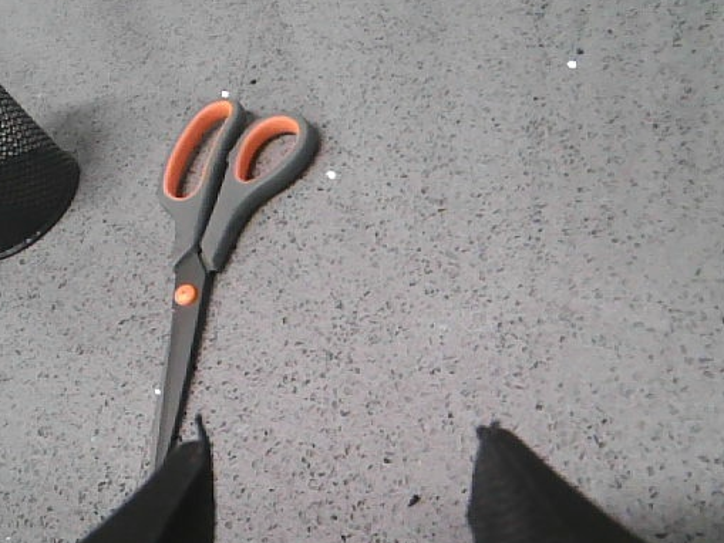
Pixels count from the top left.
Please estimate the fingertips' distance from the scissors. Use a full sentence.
From the end effector fingertips to the scissors it is 23.4 centimetres.
